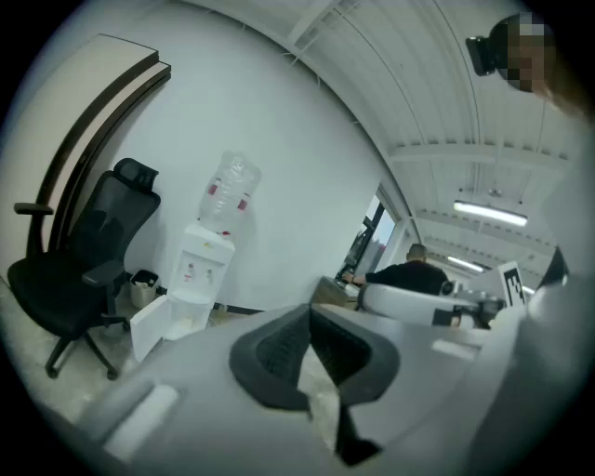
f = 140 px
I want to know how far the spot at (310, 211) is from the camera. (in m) Around 1.5m.
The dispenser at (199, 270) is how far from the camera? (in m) Around 0.7m.
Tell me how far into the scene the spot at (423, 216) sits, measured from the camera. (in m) Around 2.6m.
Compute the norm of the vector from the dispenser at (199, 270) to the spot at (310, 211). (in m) Around 1.1m.
